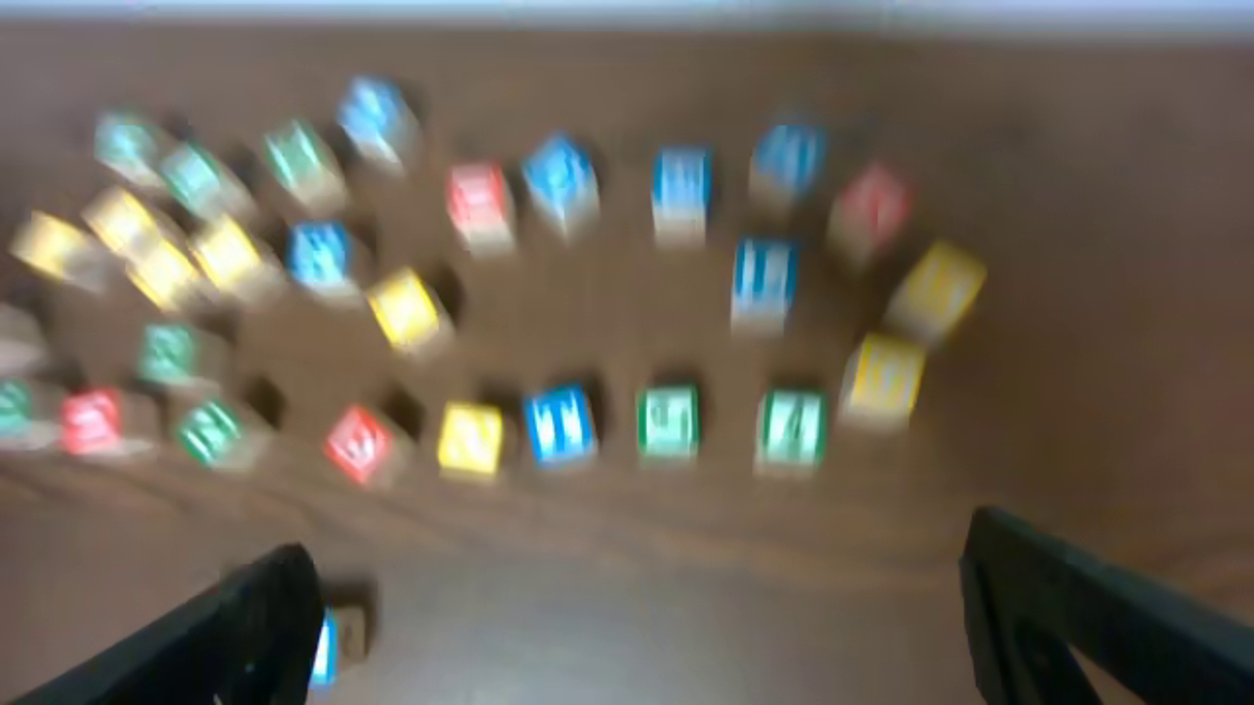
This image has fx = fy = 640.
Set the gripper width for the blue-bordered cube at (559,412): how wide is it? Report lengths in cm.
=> Approximately 3.3 cm.
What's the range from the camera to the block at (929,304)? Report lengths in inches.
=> About 12.8 in.
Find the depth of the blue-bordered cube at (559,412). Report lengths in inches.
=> Somewhere near 12.9 in.
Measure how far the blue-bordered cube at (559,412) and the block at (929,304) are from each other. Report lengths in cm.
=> The distance is about 19.8 cm.
